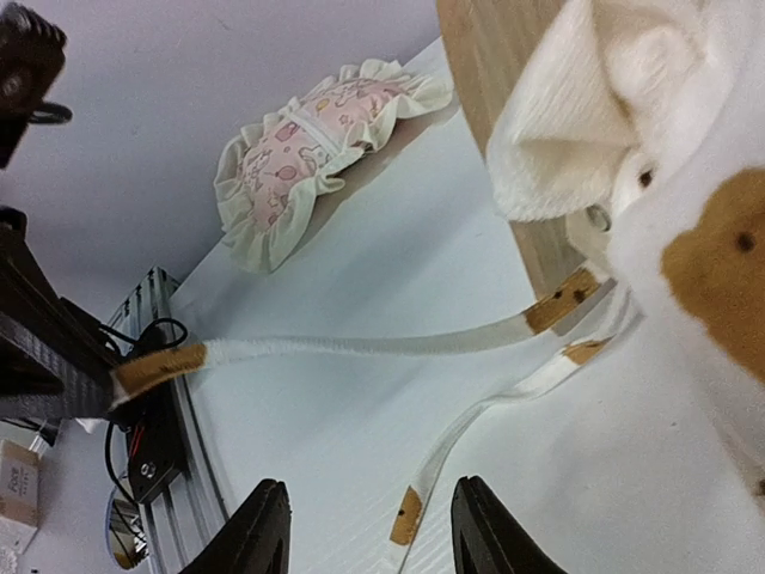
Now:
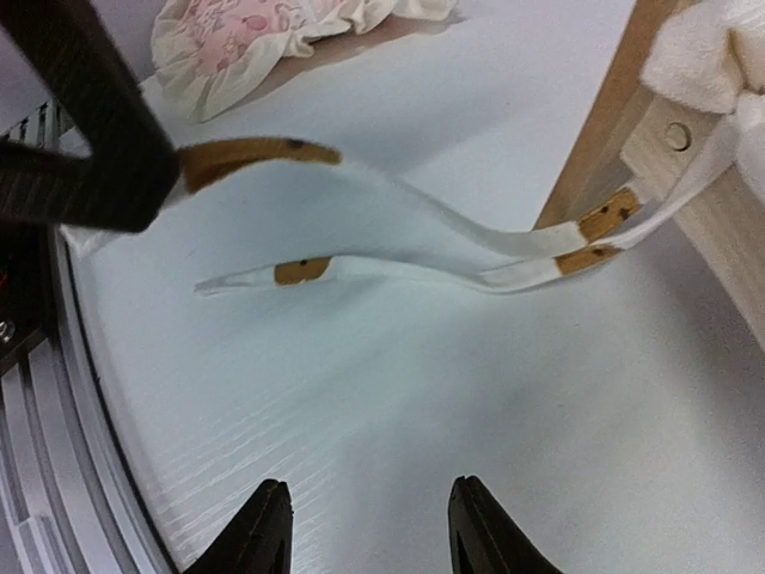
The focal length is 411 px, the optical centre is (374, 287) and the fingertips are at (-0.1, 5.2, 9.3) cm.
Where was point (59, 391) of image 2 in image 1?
[192, 510]
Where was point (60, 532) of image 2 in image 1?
out of view
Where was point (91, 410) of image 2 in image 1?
[216, 523]
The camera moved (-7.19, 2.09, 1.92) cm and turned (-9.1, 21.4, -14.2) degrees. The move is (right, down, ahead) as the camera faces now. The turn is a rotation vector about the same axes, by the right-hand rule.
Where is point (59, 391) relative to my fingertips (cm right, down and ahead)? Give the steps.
In image 1: (192, 510)
Lens distortion: too large to triangulate
Estimated depth: about 17.7 cm
Right of the camera: about -17.5 cm
Down from the camera: about 5.8 cm
From the fingertips = (right, down, depth) - fingertips = (-17.5, 5.8, 17.7) - (-0.1, 5.2, 9.3) = (-17.4, 0.6, 8.4) cm
Between the fingers? no
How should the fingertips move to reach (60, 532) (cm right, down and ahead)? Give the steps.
In image 1: out of view, so can't triangulate
Estimated depth: about 13.8 cm
Right of the camera: about -15.7 cm
Down from the camera: about 12.3 cm
From the fingertips = (right, down, depth) - fingertips = (-15.7, 12.3, 13.8) - (-0.1, 5.2, 9.3) = (-15.6, 7.1, 4.5) cm
Between the fingers? no
